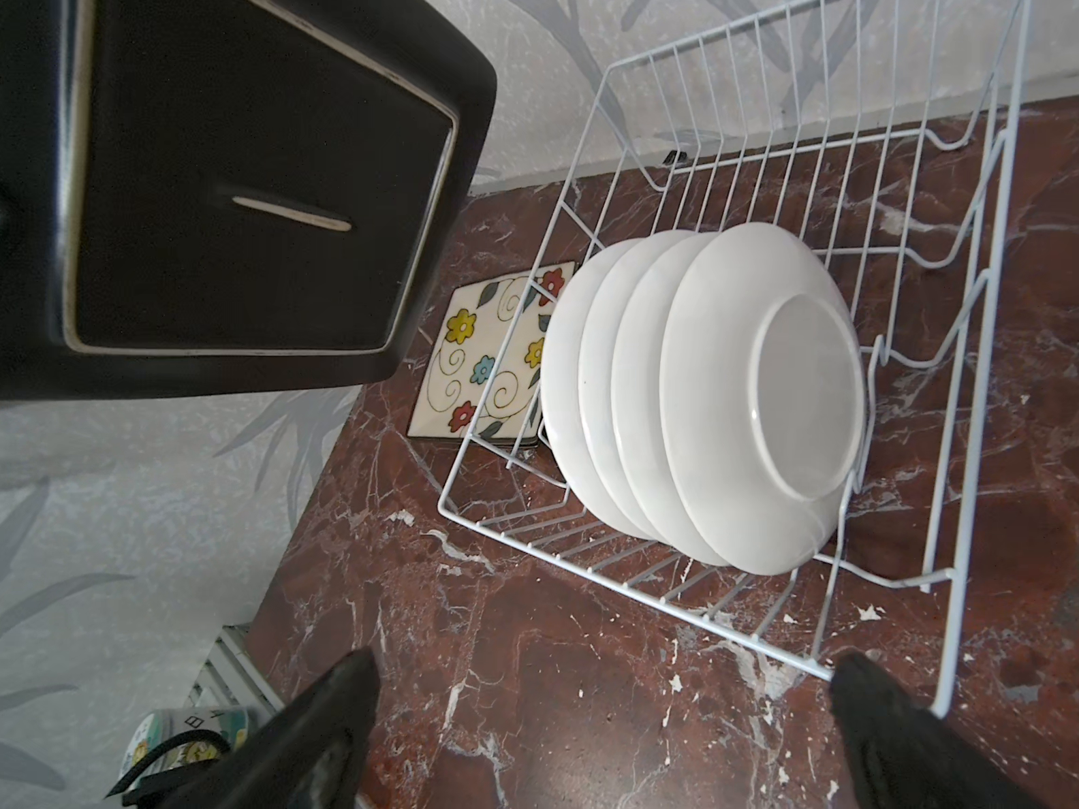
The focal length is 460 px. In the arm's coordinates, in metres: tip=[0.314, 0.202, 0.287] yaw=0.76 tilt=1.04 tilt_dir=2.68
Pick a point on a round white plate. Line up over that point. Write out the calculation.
Round white plate: at (761, 373)
Where the gripper would land: (801, 666)
Error right in the image: about 0.028 m (measured parallel to the ground, though from here the point appears left of the landing spot)
Error up in the image: about 0.127 m
Image right, in the arm's axes = (cos(yaw), sin(yaw)) = (cos(0.76), sin(0.76)) = (0.725, 0.689)
Image up, in the arm's axes = (-sin(yaw), cos(yaw)) = (-0.689, 0.725)
Move = error right * image right + error up * image up = 0.028 * (0.725, 0.689) + 0.127 * (-0.689, 0.725) = (-0.067, 0.111) m
New position = tip + move = (0.314, 0.202) + (-0.067, 0.111) = (0.247, 0.313) m
Distance to move = sqrt((-0.067)^2 + 0.111^2) = 0.130 m
Lined up before moving (within 0.02 m)? 0.130 >= 0.02, so no
